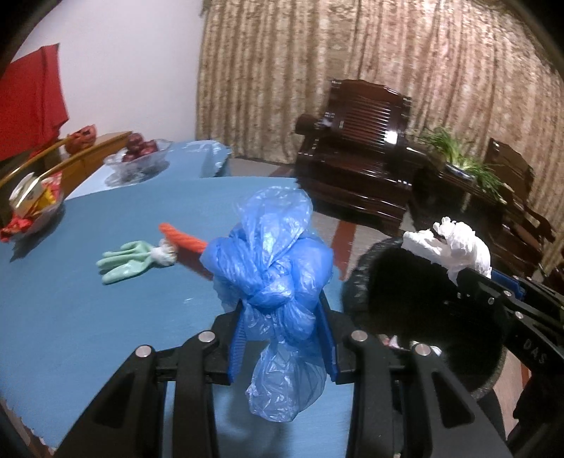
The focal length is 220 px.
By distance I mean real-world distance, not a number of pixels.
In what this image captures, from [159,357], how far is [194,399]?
2.9 cm

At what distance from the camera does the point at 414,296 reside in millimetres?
412

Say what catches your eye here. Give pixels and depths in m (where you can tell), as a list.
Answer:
- knotted blue plastic bag (271, 261): 0.106 m
- wad (455, 247): 0.142 m
- bin (360, 282): 0.293 m
- glass fruit bowl (138, 166)
- blue table (71, 299)
- snack dish (34, 201)

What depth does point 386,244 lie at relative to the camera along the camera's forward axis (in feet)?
1.187

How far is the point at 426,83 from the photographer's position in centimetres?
118.9

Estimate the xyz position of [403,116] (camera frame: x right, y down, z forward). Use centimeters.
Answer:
(97.8, -99.4, 133.8)

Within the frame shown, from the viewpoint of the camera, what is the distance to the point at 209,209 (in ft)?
1.503

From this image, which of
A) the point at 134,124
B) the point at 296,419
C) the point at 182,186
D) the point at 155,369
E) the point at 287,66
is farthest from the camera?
the point at 287,66

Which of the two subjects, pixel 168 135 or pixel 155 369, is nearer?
pixel 155 369

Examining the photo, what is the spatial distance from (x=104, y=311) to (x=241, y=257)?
0.296m

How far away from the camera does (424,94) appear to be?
1256 mm

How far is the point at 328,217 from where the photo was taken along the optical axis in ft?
4.638

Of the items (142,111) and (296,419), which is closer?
(296,419)

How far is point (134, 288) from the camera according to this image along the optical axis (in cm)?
27.5

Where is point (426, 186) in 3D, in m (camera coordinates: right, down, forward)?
(1.100, -0.403, 1.348)

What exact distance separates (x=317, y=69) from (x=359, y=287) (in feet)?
6.702

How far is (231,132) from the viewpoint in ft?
7.063

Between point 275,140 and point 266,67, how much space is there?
2.677ft
